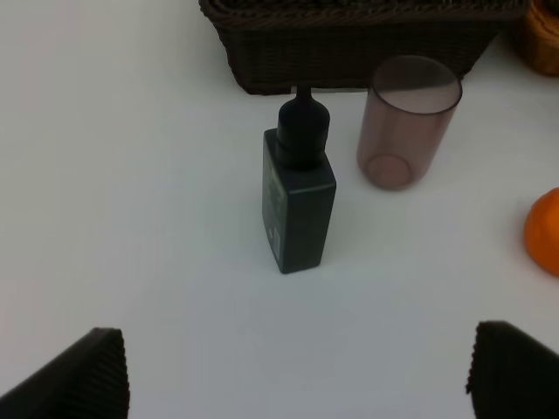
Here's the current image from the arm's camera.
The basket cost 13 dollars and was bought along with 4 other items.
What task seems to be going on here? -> The gripper seems to be open and moving in to pick up something from the table, though the exact goal isn't clear.
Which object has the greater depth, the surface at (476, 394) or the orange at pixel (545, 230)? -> orange at pixel (545, 230)
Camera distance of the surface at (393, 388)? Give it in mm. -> 363
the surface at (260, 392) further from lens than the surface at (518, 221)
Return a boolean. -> False
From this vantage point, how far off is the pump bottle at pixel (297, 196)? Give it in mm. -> 335
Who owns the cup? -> I can't tell from the photo who owns the cup.
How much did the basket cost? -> The basket cost 13 dollars.
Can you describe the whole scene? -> A pale tabletop holds several household items, including a dark, square-sided bottle with a black top and a see-through pinkish cup. A dark woven basket sits behind them, and a round orange object is partly visible at the right. Two dark gripper fingers show at the bottom corners.
